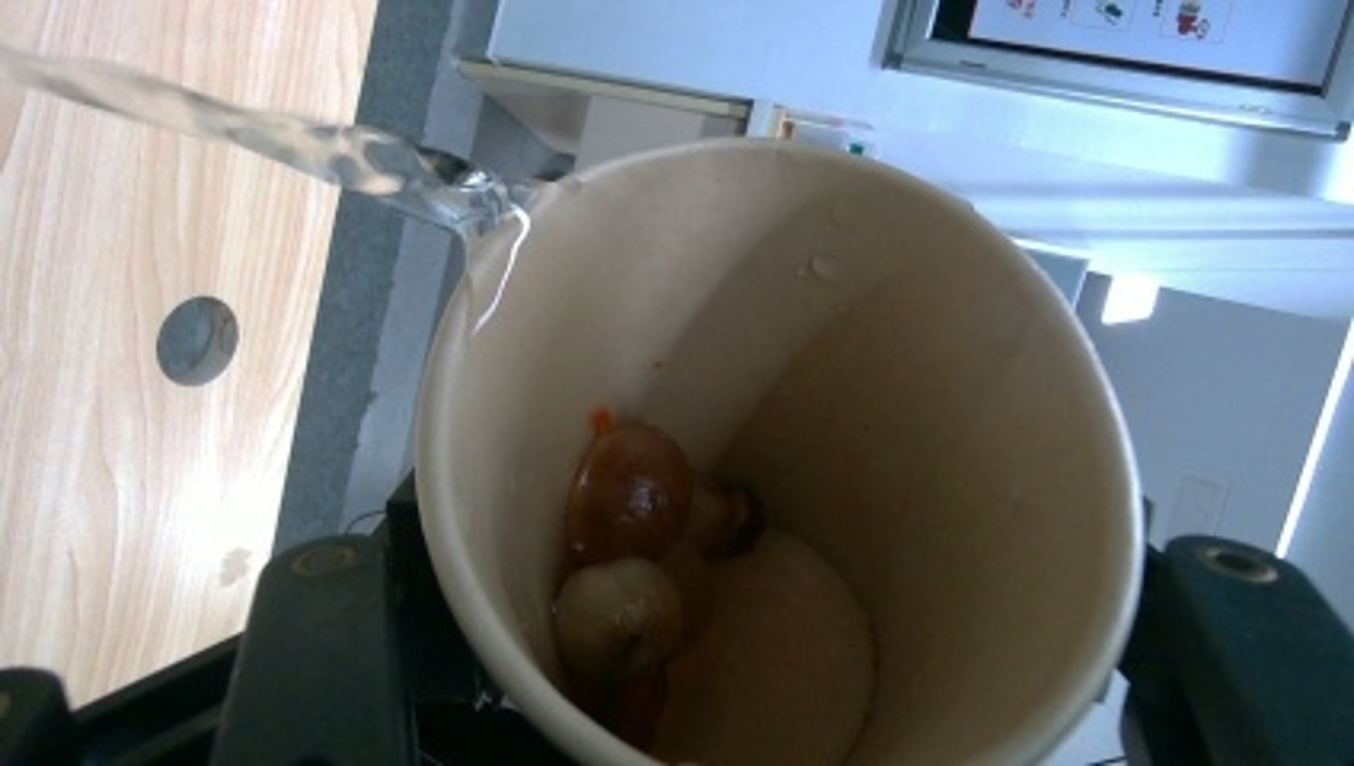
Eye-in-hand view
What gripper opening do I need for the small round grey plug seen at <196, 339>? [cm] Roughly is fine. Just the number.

4

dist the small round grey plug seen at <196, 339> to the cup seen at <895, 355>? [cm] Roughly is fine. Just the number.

39

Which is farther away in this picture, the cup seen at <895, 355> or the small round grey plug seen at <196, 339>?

small round grey plug

